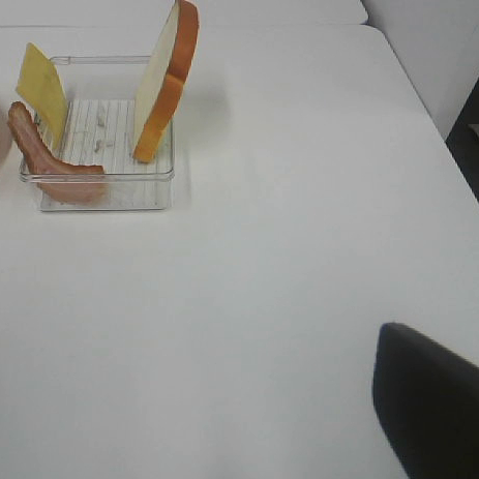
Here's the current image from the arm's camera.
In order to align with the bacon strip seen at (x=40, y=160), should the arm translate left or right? left
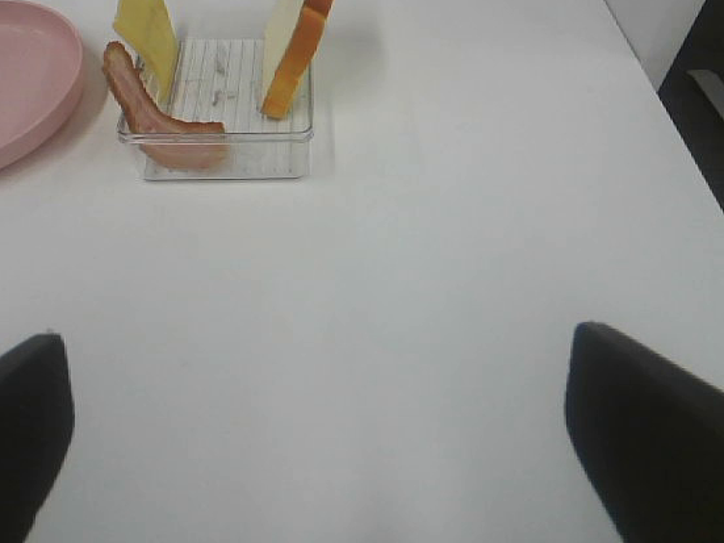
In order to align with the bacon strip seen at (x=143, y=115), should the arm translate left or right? left
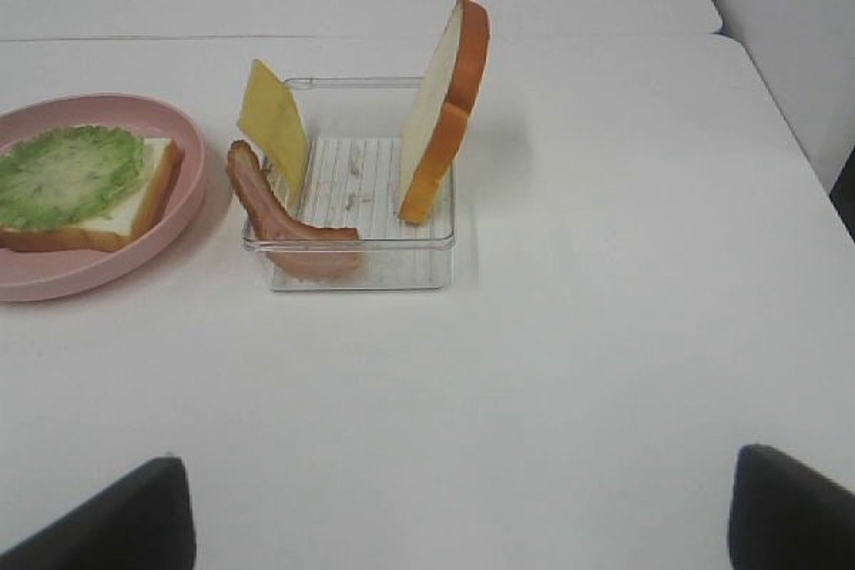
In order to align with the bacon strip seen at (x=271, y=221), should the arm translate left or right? left
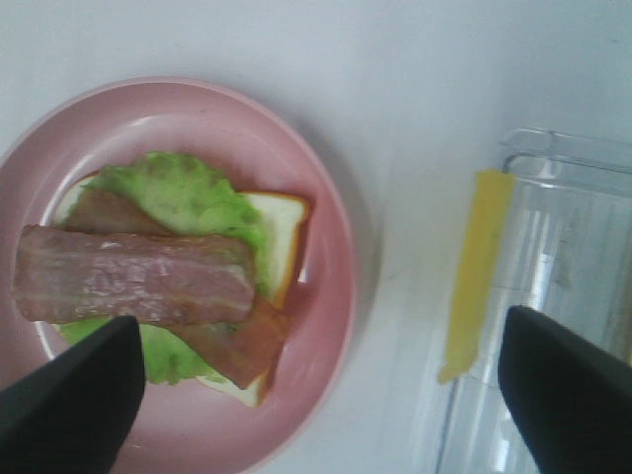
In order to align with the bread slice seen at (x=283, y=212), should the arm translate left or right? left
